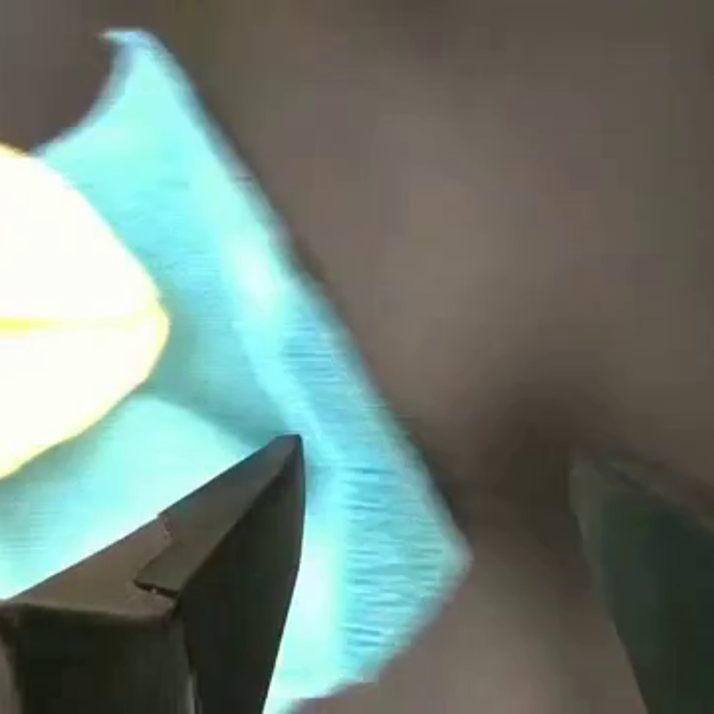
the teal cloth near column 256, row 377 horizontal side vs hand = Left.
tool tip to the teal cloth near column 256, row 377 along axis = 6.1 cm.
